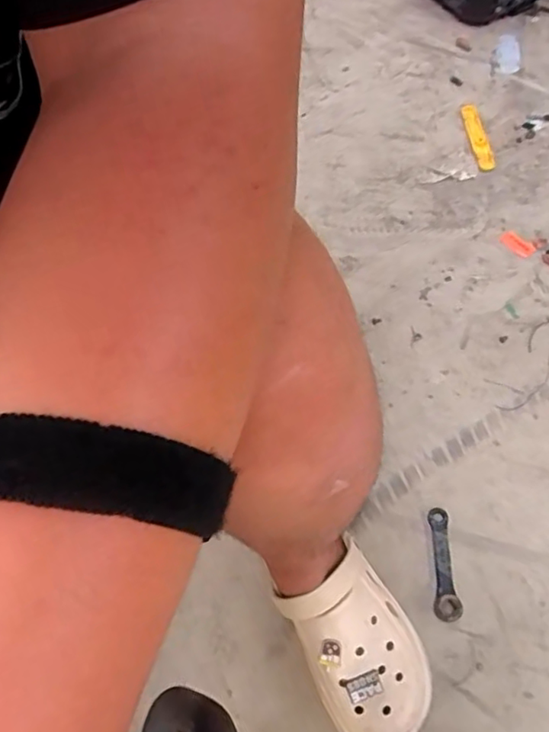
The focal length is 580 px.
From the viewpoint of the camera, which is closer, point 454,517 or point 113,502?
point 113,502

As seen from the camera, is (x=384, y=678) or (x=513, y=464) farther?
(x=513, y=464)

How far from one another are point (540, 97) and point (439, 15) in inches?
10.43

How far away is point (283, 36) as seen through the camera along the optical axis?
0.184 metres

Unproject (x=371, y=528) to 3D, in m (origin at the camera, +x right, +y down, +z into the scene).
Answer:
(0.117, 0.195, 0.699)

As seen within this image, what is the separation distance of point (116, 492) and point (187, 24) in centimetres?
12.7

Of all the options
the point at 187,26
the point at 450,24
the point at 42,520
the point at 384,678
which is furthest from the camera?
the point at 450,24

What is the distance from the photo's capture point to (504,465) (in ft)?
2.403

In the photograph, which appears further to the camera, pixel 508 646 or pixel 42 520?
pixel 508 646

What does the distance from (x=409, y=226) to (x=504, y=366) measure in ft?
0.883

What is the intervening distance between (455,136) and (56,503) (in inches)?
39.27

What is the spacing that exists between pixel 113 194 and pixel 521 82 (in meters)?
1.073

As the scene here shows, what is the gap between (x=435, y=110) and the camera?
100.2 centimetres

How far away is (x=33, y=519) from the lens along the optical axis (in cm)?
13.4

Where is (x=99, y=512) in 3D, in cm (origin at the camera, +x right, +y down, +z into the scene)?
(-4.1, 3.4, 13.8)

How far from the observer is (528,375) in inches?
30.63

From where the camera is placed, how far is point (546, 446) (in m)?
0.742

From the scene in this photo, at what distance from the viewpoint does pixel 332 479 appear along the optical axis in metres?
0.268

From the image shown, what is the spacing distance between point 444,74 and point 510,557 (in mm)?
832

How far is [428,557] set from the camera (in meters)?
0.683

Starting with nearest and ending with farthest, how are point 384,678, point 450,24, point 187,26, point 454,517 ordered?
point 187,26 < point 384,678 < point 454,517 < point 450,24

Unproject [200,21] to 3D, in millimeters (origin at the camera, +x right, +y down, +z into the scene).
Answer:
(-21, -95, 161)

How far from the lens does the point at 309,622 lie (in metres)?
0.587
